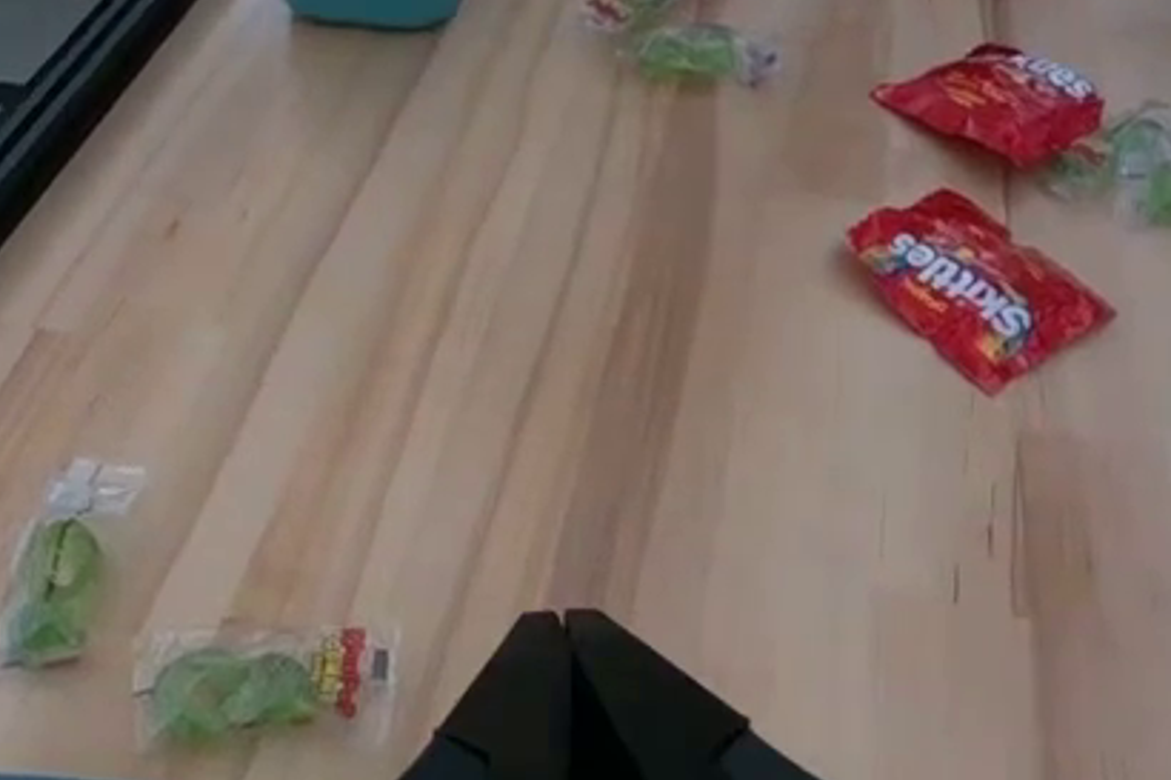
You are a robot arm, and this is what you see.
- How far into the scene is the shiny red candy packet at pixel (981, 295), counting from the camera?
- 327 millimetres
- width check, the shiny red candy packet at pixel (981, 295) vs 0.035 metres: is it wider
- yep
